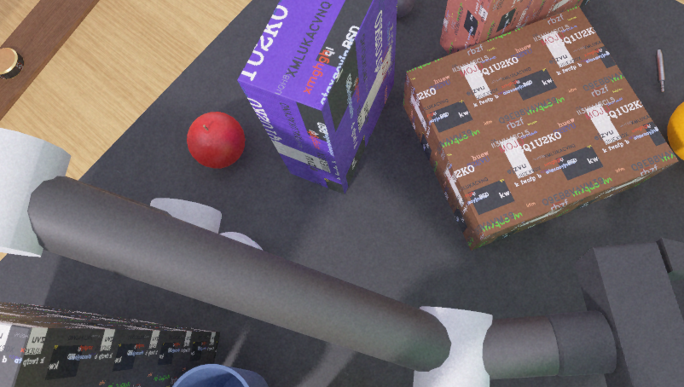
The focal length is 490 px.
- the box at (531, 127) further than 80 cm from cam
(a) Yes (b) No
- (b)
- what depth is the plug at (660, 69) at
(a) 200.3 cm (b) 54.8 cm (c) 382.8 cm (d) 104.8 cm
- (b)
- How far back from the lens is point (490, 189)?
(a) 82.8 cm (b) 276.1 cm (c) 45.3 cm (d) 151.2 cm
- (c)
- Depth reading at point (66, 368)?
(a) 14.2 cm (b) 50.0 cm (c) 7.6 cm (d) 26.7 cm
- (d)
